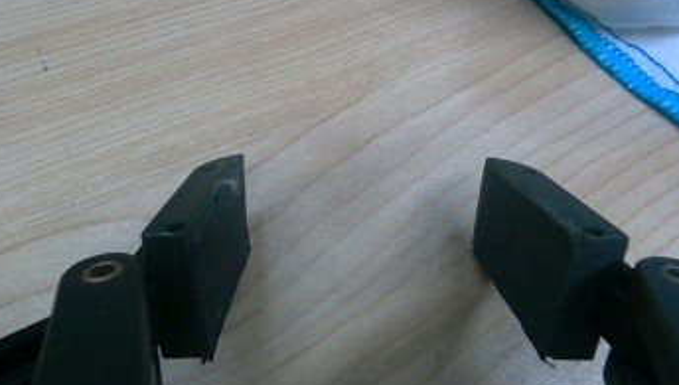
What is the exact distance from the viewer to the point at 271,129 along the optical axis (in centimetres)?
12.2

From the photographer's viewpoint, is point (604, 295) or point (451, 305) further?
point (451, 305)

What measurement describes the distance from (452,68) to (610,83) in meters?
0.05

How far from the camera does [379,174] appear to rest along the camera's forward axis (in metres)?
0.12

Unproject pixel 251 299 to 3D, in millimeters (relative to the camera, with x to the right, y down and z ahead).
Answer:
(-21, 25, 101)

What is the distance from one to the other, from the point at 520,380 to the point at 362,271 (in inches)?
1.62

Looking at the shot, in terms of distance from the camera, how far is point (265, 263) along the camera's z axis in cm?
10.5

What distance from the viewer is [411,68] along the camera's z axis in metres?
0.14

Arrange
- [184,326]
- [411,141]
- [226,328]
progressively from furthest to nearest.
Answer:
[411,141] > [226,328] > [184,326]

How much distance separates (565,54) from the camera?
0.14 metres

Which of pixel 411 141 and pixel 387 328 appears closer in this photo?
pixel 387 328

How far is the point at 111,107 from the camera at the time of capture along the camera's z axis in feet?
0.41

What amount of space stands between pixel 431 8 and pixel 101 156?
11.6cm

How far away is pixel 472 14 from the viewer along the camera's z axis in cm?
14.6

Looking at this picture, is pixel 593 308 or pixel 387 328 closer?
pixel 593 308

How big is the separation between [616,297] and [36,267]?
0.395 ft

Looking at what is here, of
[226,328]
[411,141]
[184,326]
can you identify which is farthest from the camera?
[411,141]

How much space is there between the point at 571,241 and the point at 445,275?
0.04 meters

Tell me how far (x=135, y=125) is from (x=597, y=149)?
13.3cm

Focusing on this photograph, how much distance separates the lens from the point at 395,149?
4.76 inches

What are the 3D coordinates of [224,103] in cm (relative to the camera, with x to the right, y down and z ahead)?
(-3.5, -2.7, 12.6)

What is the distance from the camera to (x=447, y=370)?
0.313 ft

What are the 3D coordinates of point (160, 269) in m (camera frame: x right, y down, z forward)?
(-0.027, 0.012, 0.064)
